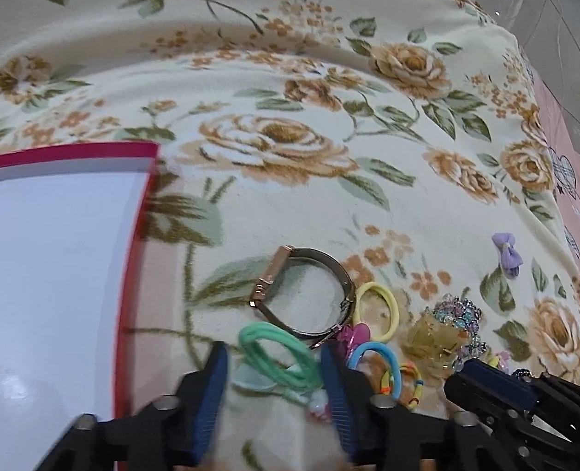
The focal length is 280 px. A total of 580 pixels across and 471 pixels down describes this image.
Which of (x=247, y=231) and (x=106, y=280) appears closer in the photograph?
(x=106, y=280)

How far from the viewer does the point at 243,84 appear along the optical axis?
33.2 cm

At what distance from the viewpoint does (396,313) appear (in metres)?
0.167

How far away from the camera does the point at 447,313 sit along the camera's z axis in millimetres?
181

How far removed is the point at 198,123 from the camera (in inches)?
10.08

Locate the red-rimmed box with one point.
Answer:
(14, 284)

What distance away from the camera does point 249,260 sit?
17.4 cm

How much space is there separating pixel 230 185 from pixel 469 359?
21.9 centimetres

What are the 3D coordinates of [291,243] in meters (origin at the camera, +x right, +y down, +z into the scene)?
(0.001, 0.005, 0.189)

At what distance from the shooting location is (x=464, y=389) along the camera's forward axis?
120mm

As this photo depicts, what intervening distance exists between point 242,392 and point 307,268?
0.287 ft

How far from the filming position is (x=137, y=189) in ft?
0.640

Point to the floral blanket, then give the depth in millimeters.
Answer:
(269, 99), 327 millimeters

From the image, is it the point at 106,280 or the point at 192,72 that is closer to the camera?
the point at 106,280

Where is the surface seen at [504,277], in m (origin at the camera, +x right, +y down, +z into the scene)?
(0.220, 0.033, 0.228)

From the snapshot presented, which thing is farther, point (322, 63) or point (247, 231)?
point (322, 63)

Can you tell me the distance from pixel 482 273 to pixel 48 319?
33.7 cm

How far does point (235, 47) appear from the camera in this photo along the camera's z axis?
0.373 meters

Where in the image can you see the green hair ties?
(279,357)

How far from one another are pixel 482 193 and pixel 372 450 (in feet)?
1.287
